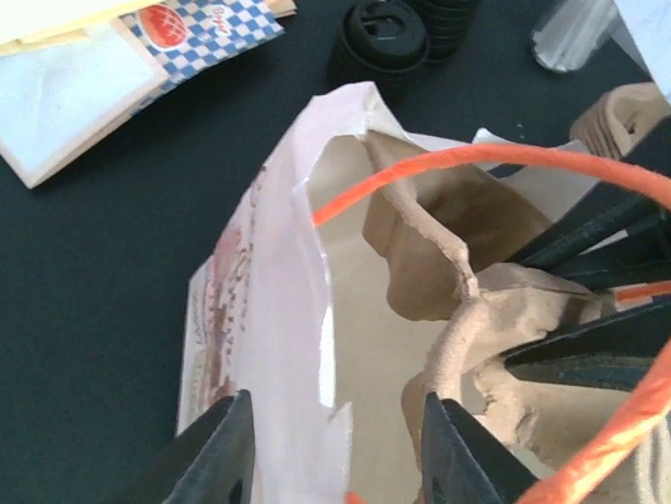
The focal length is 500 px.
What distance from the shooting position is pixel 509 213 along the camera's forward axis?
0.234 meters

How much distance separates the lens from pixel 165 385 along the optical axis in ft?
1.261

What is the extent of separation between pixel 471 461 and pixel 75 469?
0.374 metres

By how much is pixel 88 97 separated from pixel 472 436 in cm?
43.9

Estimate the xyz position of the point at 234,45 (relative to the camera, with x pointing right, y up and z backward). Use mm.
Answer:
(-94, 192, -461)

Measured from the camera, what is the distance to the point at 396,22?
1.532ft

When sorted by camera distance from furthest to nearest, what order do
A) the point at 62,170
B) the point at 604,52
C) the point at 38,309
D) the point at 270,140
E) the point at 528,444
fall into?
1. the point at 604,52
2. the point at 270,140
3. the point at 62,170
4. the point at 38,309
5. the point at 528,444

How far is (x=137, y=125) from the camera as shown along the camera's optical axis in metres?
0.453

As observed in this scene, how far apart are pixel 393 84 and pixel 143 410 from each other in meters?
0.359

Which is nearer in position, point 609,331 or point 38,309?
point 609,331

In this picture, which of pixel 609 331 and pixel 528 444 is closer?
pixel 609 331

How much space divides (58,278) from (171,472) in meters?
0.387

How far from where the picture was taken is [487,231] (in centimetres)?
24.1

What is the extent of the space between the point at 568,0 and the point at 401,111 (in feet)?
0.723

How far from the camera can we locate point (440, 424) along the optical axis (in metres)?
0.078

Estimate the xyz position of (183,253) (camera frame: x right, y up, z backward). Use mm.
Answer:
(-129, -1, -422)

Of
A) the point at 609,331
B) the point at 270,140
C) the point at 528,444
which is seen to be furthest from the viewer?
the point at 270,140

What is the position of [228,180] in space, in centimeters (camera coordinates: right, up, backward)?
(-9.7, 6.5, -45.3)

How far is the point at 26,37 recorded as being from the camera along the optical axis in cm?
38.3

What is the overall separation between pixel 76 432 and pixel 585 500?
1.110 feet

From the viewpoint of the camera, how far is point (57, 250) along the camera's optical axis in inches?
15.78

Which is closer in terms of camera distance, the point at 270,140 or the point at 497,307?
the point at 497,307

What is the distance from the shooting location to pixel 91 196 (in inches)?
16.60
